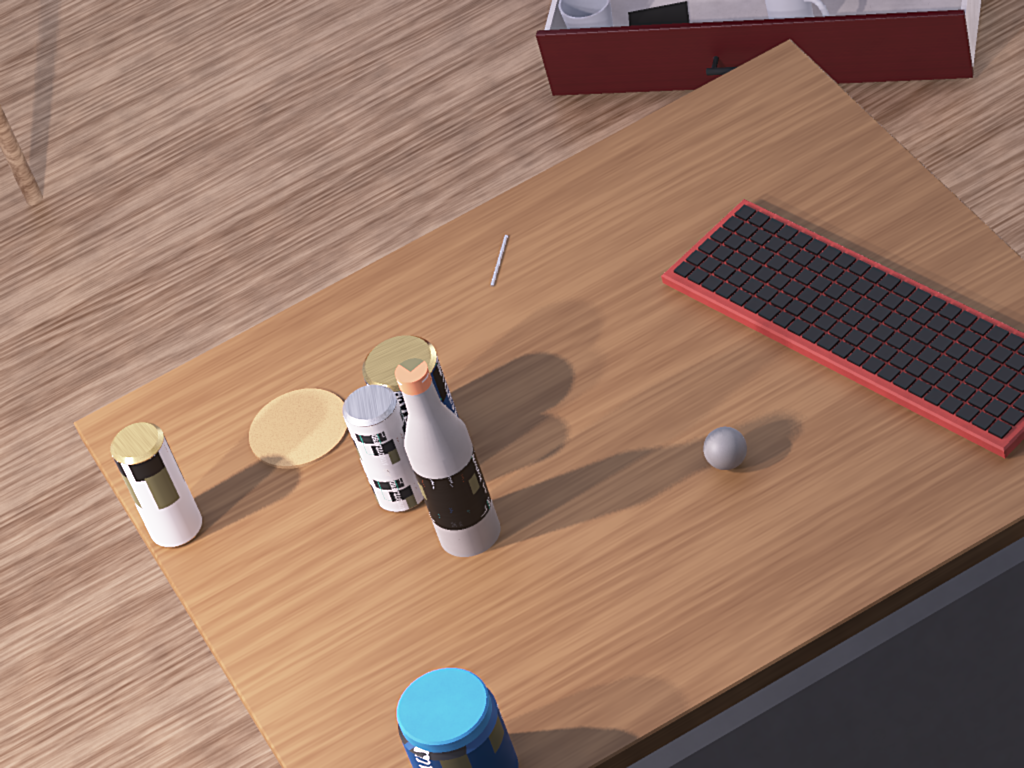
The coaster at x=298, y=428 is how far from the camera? Looks like 2.95 m.
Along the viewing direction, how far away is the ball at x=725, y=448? Close to 2.76 m.
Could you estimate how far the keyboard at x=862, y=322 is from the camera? Looks like 2.86 m.
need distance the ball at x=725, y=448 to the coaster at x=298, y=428 I get 0.46 m.
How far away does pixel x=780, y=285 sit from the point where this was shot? Maybe 2.92 m.
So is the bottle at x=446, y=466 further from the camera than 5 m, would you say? No
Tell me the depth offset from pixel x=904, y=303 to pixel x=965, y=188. by 1.31 m
